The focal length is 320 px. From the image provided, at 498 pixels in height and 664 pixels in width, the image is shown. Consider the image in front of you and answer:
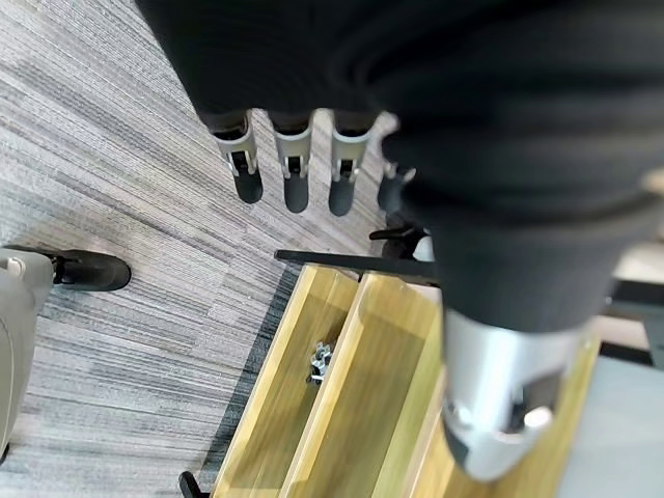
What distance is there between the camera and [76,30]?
0.492 metres

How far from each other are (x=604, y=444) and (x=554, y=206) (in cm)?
58.5

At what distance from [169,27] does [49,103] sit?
0.628 meters

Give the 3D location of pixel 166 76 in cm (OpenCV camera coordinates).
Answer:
(-30.5, -34.1, 57.2)

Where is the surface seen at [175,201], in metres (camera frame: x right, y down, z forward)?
(-0.306, -0.125, 0.609)

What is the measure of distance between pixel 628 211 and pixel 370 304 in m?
0.529

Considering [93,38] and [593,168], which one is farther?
[93,38]

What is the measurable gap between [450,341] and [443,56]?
5.1cm

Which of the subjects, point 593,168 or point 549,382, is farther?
point 549,382

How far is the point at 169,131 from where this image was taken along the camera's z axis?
23.06 inches

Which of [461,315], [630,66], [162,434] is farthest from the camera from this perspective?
[162,434]

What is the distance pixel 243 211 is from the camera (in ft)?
2.263

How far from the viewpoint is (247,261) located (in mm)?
709

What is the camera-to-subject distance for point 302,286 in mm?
700

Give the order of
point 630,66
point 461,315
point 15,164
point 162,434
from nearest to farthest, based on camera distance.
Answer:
point 630,66, point 461,315, point 15,164, point 162,434

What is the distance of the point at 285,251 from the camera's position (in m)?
0.721

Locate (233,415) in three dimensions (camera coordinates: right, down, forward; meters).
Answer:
(-0.238, 0.337, 0.737)

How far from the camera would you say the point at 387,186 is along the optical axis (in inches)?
5.76

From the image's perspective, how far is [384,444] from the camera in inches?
24.88

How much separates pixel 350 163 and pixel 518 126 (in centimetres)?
11.6

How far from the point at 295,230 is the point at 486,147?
0.748 m

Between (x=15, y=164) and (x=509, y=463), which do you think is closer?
(x=509, y=463)

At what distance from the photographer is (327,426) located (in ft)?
1.784
